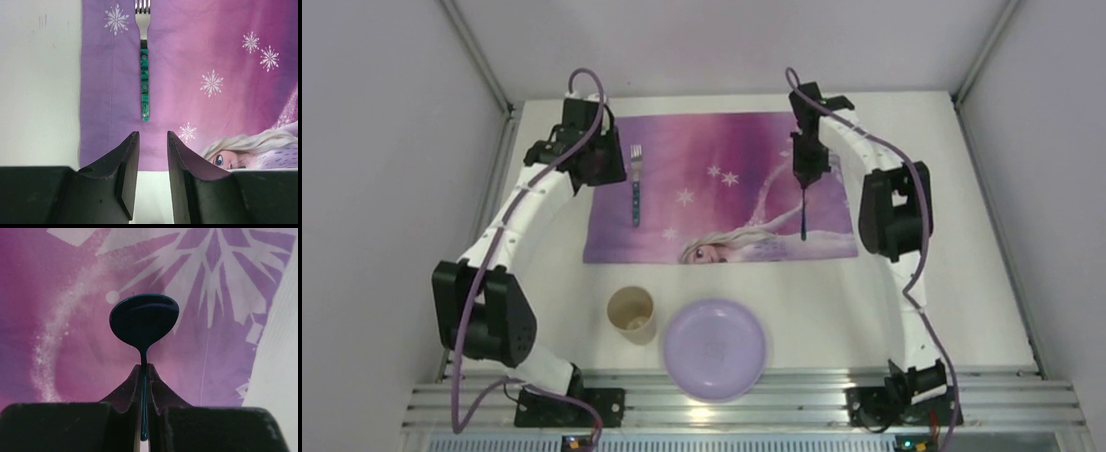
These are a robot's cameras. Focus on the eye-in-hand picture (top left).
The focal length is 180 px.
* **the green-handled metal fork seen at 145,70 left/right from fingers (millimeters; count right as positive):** -12
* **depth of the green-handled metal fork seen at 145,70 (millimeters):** 289
